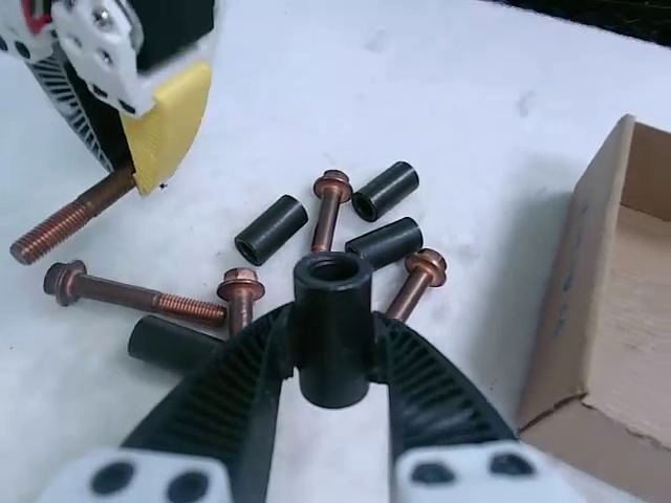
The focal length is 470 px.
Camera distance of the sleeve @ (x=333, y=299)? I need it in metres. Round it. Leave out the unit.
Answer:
0.11
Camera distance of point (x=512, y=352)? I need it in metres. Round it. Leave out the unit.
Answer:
0.21
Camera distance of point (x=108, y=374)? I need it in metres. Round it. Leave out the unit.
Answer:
0.19
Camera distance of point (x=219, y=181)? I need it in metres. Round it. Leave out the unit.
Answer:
0.25
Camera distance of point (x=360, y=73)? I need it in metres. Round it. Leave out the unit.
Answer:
0.32
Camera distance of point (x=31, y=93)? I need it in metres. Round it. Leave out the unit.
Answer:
0.28
